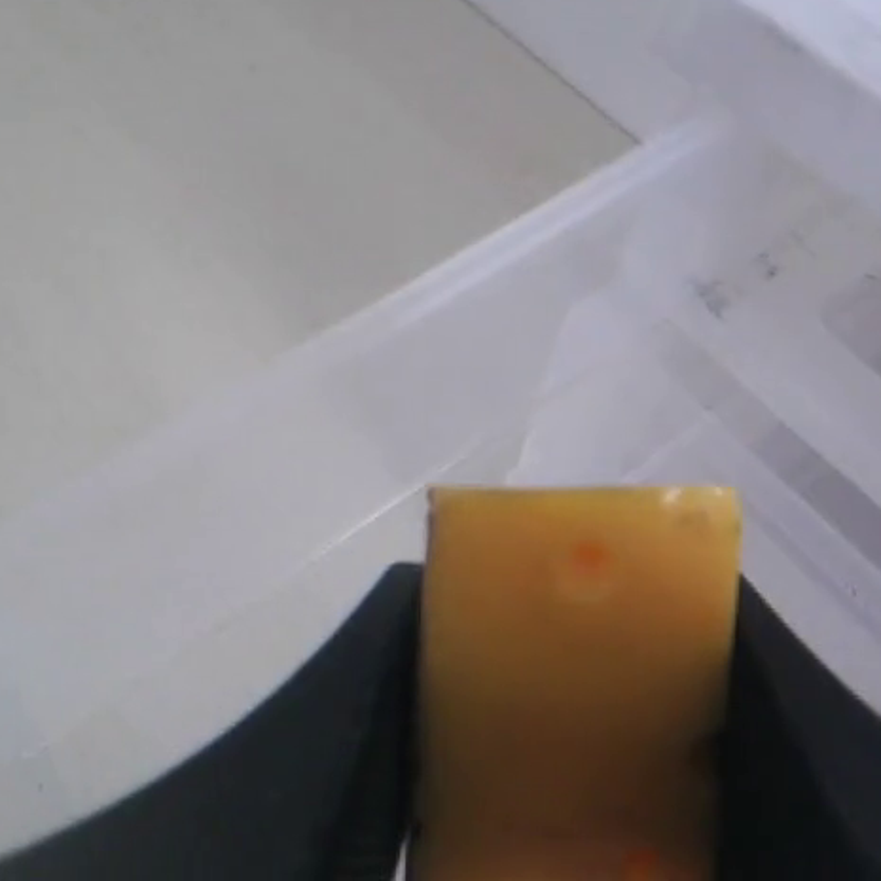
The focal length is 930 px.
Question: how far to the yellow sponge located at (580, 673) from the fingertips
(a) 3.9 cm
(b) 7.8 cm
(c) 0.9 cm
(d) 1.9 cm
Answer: (d) 1.9 cm

